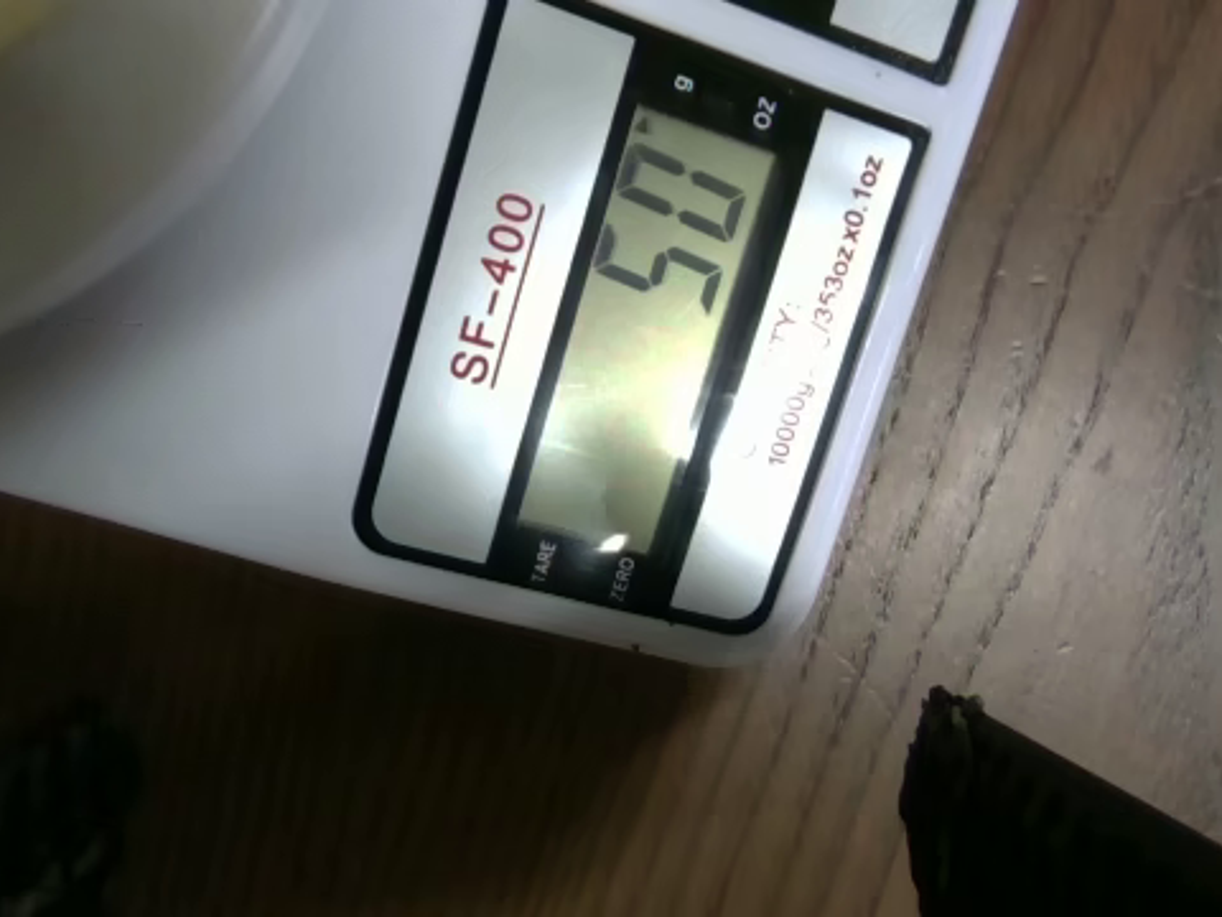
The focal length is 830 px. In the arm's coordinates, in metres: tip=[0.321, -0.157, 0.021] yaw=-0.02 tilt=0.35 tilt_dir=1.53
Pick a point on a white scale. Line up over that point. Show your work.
White scale: at (477, 378)
Going straight down, the gripper lands at: (520, 660)
Error right in the picture ≈ -0.006 m
Error up in the picture ≈ 0.043 m
Picture right, in the arm's axes = (cos(yaw), sin(yaw)) = (cos(-0.02), sin(-0.02)) = (1.000, -0.020)
Picture up, in the arm's axes = (-sin(yaw), cos(yaw)) = (0.020, 1.000)
Move = error right · picture right + error up · picture up = -0.006 · (1.000, -0.020) + 0.043 · (0.020, 1.000) = (-0.005, 0.043) m
New position = tip + move = (0.321, -0.157) + (-0.005, 0.043) = (0.316, -0.114) m
Length of the move = √((-0.005)² + 0.043²) = 0.043 m
Lined up to begin with (within 0.02 m)? 0.043 ≥ 0.02, so no
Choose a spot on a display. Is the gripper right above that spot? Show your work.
Display: at (691, 179)
Going straight down, the gripper lands at: (520, 660)
Error right in the picture ≈ 0.020 m
Error up in the picture ≈ 0.066 m
Picture right, in the arm's axes = (cos(yaw), sin(yaw)) = (cos(-0.02), sin(-0.02)) = (1.000, -0.020)
Picture up, in the arm's axes = (-sin(yaw), cos(yaw)) = (0.020, 1.000)
Move = error right · picture right + error up · picture up = 0.020 · (1.000, -0.020) + 0.066 · (0.020, 1.000) = (0.021, 0.066) m
New position = tip + move = (0.321, -0.157) + (0.021, 0.066) = (0.342, -0.091) m
Length of the move = √(0.021² + 0.066²) = 0.069 m
Lined up (within 0.02 m)? 0.069 ≥ 0.02, so no
